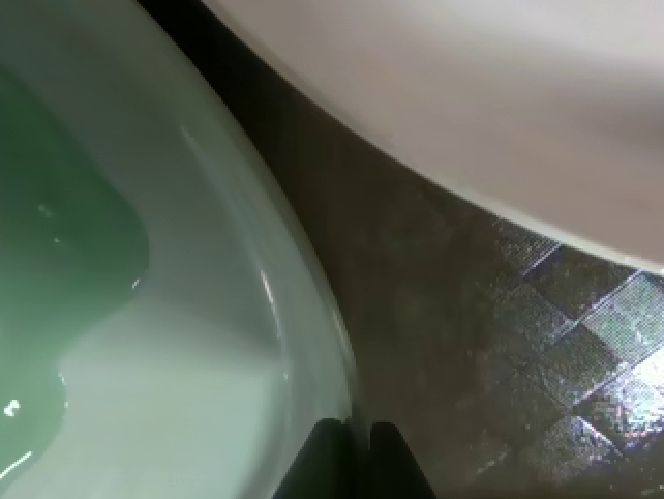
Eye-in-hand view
Measured from the camera, point (561, 46) is 77mm away.
Out of point (56, 40) and point (251, 11), the one further from the camera is point (56, 40).
The camera is separated from point (346, 452) by 85mm.
Looking at point (646, 179) and point (435, 427), the camera sits closer to point (646, 179).
